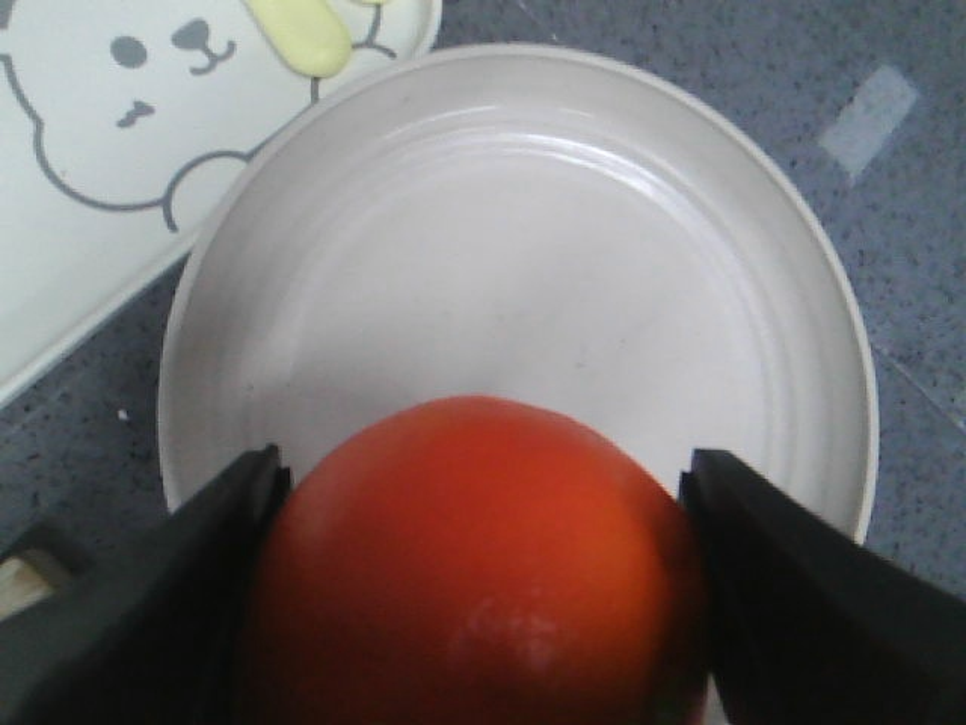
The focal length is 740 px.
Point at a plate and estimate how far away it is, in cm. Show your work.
Position in the image: (524, 222)
Opposite edges: (188, 269), (853, 298)
Size in pixels = √((853 − 188)² + (298 − 269)²) = 666 px
Actual size ≈ 18.6 cm
Depth = focal length × actual size ÷ size in pixels = 740 × 18.6 ÷ 666 = 20.7 cm
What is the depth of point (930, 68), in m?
0.28
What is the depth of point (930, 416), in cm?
24.9
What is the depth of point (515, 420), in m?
0.10
